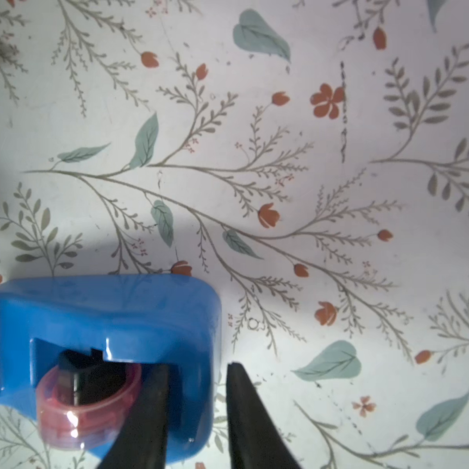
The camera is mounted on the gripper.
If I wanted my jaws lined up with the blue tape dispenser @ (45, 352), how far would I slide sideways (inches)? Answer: 2.5in to the left.
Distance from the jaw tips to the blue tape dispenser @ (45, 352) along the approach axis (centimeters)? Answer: Roughly 1.3cm.
